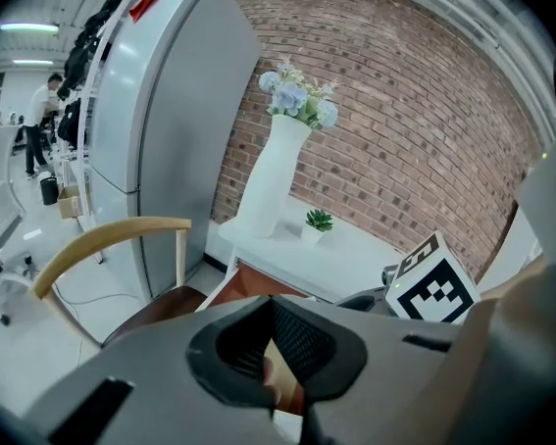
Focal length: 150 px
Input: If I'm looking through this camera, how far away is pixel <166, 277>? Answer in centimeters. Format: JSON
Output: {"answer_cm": 70.7}
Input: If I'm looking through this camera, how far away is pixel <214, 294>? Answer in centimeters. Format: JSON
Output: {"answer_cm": 30.6}
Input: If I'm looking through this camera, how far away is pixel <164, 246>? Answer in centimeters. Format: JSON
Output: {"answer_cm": 61.7}
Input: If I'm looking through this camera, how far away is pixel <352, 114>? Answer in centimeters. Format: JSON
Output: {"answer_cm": 62.6}
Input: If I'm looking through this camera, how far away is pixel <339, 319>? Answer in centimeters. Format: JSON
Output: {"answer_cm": 7.1}
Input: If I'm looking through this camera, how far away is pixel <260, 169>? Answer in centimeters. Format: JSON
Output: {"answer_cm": 26.3}
